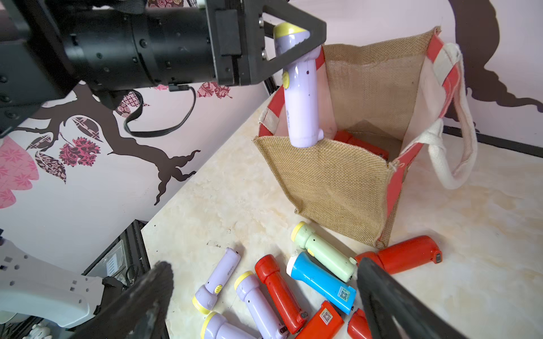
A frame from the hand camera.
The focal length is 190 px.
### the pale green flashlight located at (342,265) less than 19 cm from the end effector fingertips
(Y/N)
N.

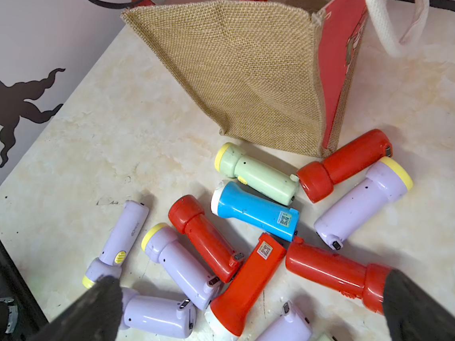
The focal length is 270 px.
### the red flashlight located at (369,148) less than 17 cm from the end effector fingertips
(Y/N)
N.

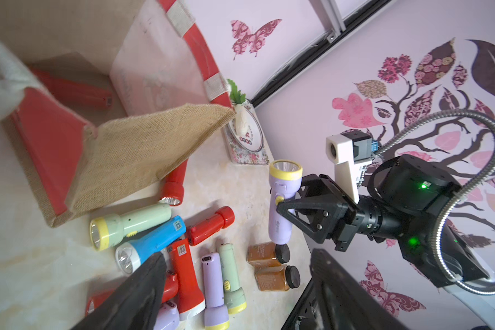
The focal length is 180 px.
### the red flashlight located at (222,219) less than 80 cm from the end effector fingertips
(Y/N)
Y.

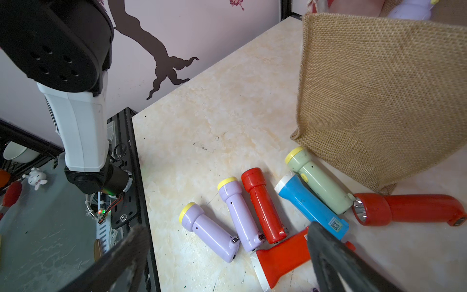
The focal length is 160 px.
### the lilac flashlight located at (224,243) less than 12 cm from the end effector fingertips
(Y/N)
N.

